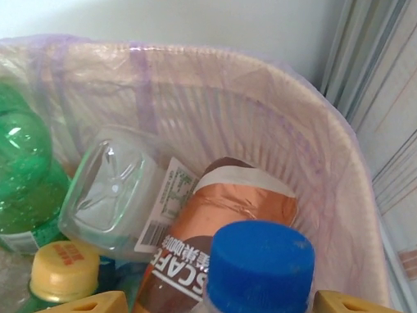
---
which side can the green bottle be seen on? left
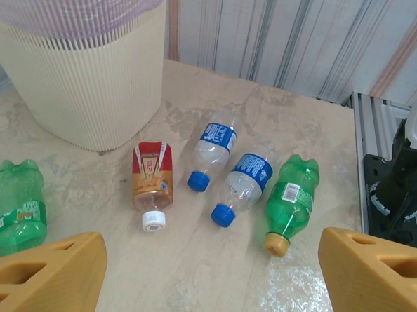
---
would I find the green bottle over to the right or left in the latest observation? right
